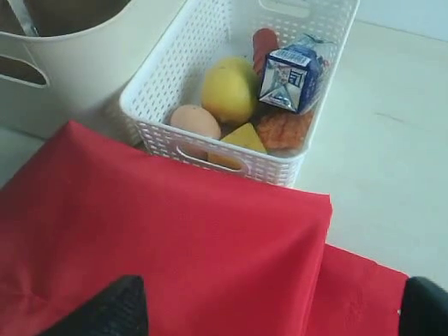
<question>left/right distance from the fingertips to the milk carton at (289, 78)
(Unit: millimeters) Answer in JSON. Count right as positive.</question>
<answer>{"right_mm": 16}</answer>
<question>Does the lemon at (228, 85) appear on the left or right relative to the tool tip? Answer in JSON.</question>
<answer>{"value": "left"}</answer>
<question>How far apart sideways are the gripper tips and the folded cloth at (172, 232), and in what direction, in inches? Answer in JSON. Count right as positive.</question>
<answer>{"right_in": -2.9}</answer>
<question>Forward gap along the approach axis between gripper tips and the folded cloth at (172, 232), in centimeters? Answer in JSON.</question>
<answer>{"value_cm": 18.8}</answer>
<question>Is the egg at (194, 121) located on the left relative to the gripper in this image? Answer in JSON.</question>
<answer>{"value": true}</answer>
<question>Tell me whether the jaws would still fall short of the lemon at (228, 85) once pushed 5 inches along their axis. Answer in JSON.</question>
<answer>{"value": true}</answer>
